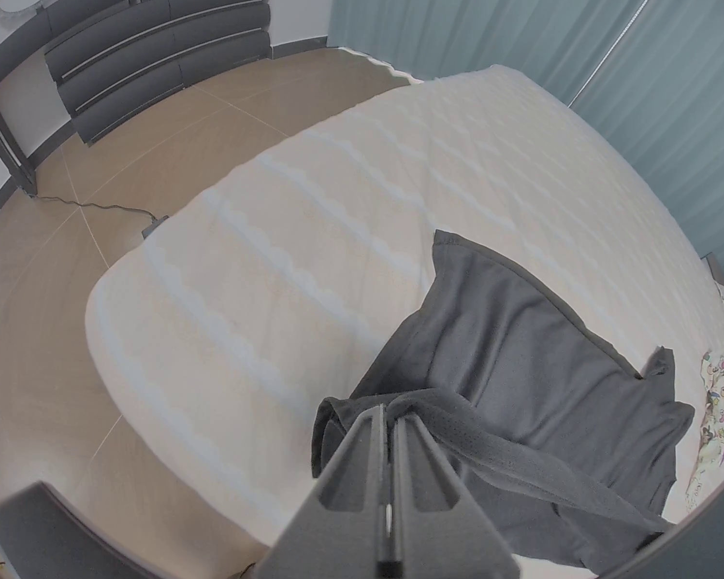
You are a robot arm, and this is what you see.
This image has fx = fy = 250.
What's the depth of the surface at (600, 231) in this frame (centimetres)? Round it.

34 cm

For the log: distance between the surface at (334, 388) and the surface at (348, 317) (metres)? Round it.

0.06 m

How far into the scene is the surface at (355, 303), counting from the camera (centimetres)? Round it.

22 cm

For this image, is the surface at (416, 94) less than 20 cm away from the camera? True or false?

False

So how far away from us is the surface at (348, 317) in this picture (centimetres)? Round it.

21 cm

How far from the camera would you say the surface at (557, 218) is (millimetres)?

319 mm

